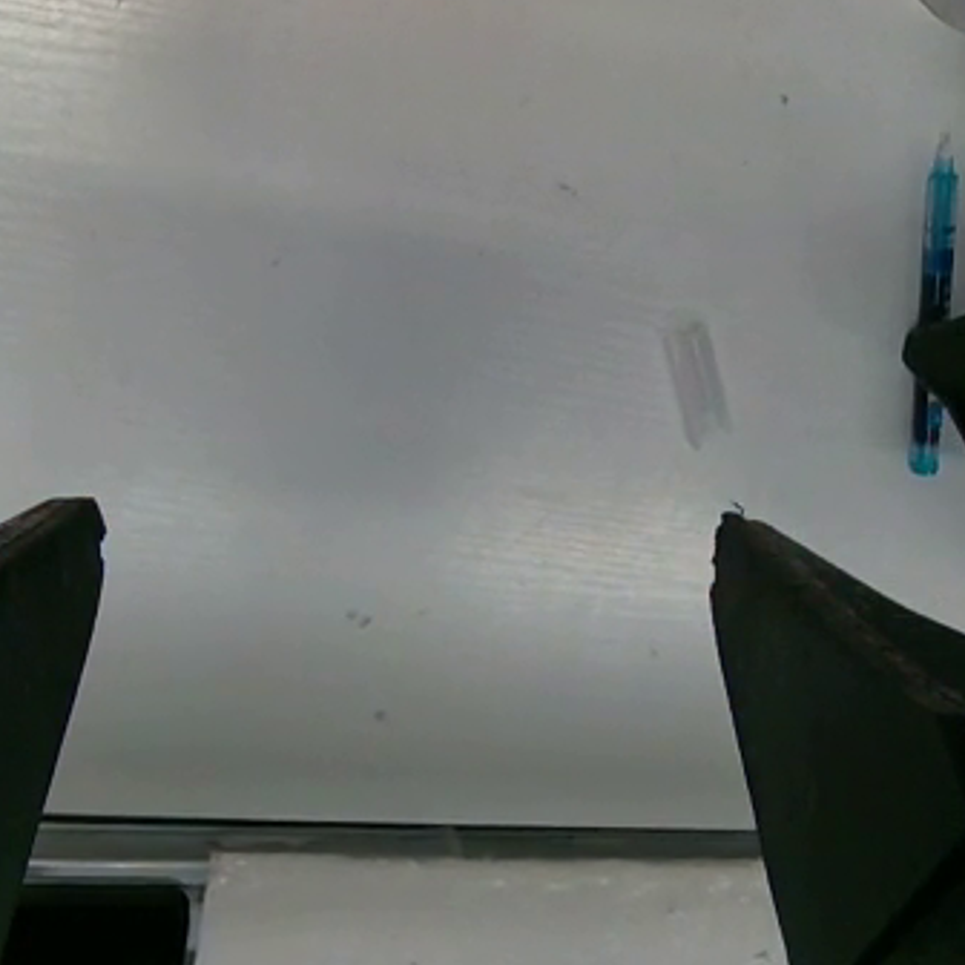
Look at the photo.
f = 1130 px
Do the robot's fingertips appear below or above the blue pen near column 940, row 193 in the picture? below
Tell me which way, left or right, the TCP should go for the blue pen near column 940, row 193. right
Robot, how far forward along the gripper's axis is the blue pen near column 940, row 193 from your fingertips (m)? 0.220
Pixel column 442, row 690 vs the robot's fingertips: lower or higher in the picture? lower
